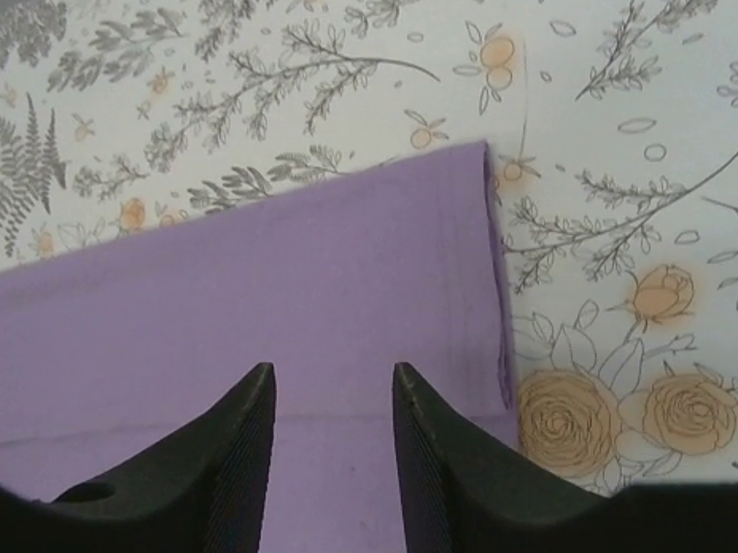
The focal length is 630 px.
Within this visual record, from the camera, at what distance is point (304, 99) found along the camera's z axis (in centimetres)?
28.0

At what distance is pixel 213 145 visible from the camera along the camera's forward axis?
0.992ft

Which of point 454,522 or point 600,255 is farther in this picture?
point 600,255

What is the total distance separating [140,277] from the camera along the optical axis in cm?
32.0

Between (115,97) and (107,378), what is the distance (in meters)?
0.153

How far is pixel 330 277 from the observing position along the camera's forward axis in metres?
0.266

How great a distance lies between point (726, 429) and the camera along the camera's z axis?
0.659ft

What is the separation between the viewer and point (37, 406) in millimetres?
350

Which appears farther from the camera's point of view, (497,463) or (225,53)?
(225,53)

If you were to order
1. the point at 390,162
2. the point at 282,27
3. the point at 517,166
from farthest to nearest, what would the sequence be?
the point at 282,27 > the point at 390,162 > the point at 517,166

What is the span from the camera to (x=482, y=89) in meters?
0.243

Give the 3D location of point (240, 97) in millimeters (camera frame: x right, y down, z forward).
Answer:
(-61, -85, 296)

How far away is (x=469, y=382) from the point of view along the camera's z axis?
235mm

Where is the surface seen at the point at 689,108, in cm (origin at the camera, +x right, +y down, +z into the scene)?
(10.5, -5.5, 21.1)

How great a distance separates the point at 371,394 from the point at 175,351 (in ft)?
0.363

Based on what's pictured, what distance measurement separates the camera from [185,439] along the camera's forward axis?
9.3 centimetres

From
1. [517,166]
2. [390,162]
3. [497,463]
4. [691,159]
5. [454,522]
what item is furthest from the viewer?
[390,162]

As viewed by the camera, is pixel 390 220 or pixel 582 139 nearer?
pixel 582 139

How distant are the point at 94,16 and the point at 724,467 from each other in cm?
36.9

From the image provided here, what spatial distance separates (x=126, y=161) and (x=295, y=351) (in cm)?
14.8

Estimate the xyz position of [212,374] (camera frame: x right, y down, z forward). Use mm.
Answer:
(-75, 47, 295)

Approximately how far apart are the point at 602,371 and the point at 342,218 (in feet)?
0.388

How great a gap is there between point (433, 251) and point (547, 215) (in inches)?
1.74
